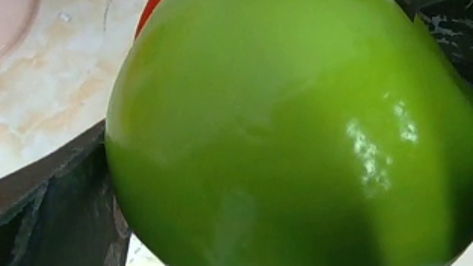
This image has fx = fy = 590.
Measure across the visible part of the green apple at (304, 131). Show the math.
Physical size ≈ 6.6 cm
Edges: (145, 245), (433, 40)
Size in pixels = √((433 − 145)² + (245 − 40)²) = 354 px
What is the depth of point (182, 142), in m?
0.101
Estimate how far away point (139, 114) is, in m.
0.106
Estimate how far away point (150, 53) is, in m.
0.108
